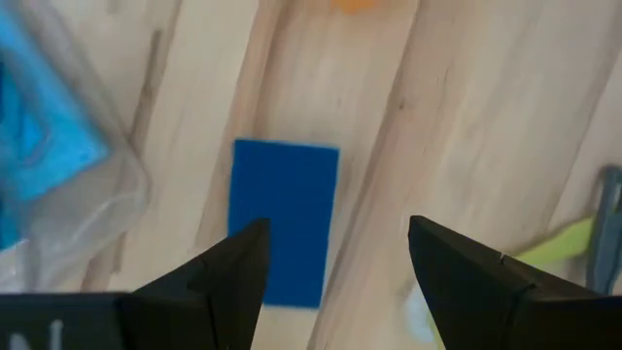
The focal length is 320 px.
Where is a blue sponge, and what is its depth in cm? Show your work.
Position in the image: (284, 174)
Edge pixels: (272, 304), (287, 143)
Apparent span = √((287 − 272)² + (304 − 143)²) = 162 px
Actual span ≈ 10.2 cm
Depth = focal length × actual span ÷ apparent span = 320 × 10.2 ÷ 162 = 20.1 cm
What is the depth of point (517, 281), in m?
0.063
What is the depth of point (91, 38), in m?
0.181
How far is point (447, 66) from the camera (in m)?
0.198
